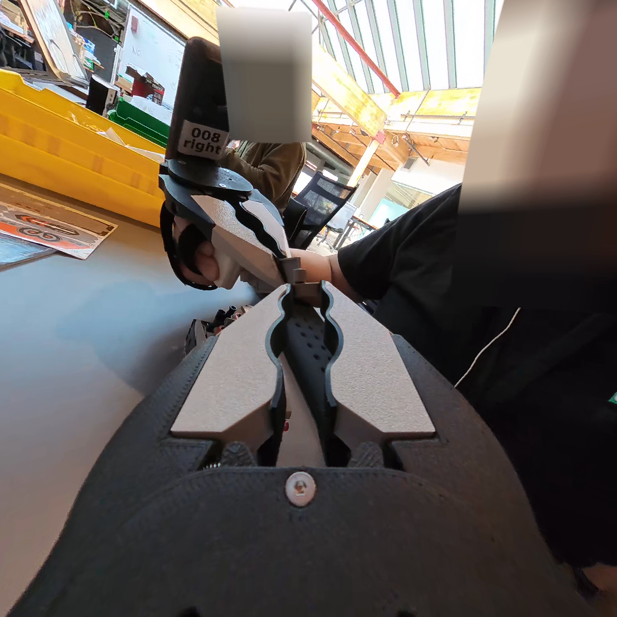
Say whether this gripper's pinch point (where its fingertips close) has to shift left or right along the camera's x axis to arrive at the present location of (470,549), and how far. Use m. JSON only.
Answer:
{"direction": "right", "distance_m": 0.027}

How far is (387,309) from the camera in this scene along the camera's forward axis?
0.377 meters

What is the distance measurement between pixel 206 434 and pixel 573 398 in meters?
0.291

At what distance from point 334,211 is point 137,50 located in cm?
314.0

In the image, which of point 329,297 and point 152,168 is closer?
point 329,297

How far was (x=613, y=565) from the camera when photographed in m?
0.218

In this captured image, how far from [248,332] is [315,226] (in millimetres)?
1299

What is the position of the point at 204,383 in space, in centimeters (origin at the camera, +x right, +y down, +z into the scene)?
(-3.1, 2.2, 7.7)

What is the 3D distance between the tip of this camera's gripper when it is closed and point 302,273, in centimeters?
0.7

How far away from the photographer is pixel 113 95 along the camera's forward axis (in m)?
0.986

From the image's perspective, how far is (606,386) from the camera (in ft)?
0.672

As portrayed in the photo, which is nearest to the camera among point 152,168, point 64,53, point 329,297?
point 329,297

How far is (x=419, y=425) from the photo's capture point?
6.5 centimetres

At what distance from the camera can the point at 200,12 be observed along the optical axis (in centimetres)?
456.8

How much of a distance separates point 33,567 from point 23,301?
18.9cm

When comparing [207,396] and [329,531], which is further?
[207,396]

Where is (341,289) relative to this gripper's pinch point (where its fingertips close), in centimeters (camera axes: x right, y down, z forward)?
(6.0, -2.0, 31.6)

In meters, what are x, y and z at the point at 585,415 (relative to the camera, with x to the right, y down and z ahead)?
(0.222, 0.085, 0.207)

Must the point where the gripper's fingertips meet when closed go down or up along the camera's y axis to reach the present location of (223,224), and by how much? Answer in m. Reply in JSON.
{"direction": "up", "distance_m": 0.044}

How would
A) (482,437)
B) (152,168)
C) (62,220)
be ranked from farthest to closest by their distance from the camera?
(152,168) → (62,220) → (482,437)

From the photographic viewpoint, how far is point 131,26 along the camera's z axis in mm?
2569

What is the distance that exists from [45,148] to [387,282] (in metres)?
0.514

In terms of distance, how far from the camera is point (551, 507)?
8.52 inches

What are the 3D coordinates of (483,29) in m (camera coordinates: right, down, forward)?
(2.664, -4.262, 3.949)

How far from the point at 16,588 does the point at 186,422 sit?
12.0 centimetres

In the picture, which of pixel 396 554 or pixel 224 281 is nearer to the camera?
pixel 396 554

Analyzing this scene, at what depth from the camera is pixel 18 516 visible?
116 millimetres
